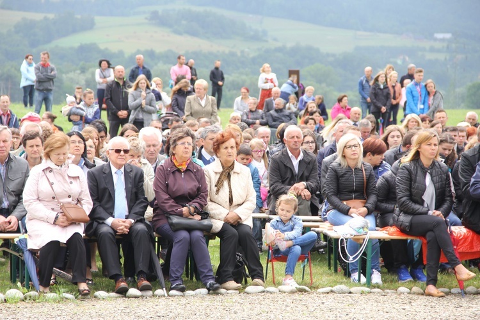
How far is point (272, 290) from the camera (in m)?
12.609
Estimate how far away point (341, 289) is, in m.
12.714
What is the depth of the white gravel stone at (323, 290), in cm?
1270.0
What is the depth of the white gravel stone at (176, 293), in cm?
1226.5
